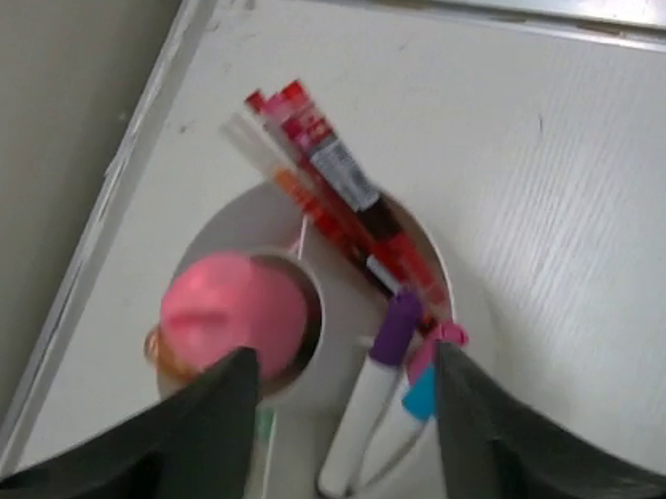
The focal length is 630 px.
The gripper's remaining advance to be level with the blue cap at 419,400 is 0.031 m.
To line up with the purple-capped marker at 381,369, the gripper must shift right.
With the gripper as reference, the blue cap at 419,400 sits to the right.
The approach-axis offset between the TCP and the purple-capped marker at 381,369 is 0.043 m.
